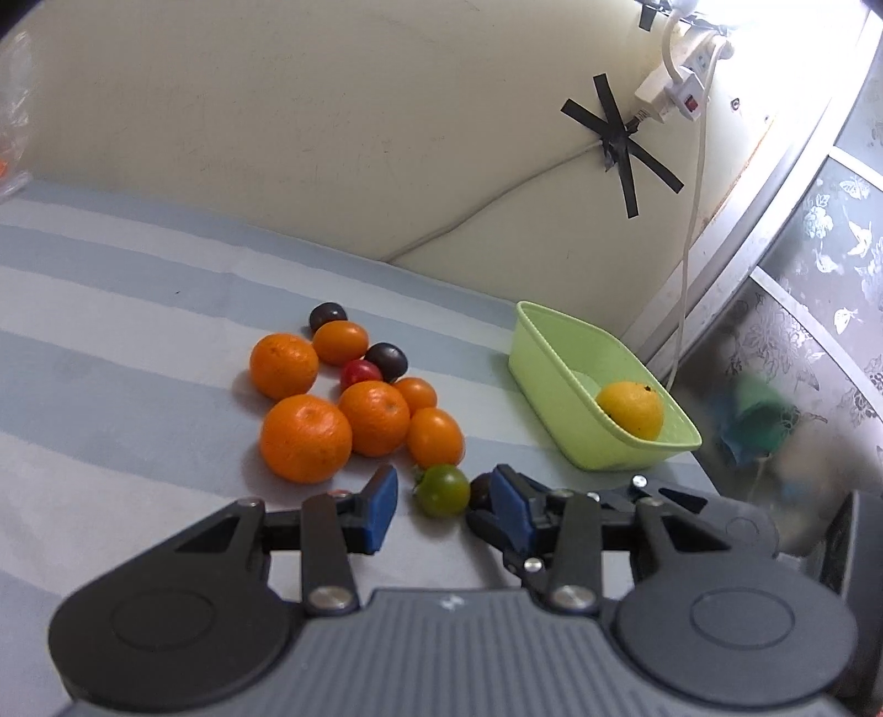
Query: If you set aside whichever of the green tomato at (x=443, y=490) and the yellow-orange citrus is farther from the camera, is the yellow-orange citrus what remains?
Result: no
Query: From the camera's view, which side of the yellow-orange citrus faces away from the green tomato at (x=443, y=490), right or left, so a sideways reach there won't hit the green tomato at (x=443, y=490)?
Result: right
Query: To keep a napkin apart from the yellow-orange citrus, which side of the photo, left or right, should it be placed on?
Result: left
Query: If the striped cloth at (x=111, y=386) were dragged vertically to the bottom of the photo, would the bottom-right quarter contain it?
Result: no
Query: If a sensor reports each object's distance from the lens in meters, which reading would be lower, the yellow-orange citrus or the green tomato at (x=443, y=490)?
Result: the green tomato
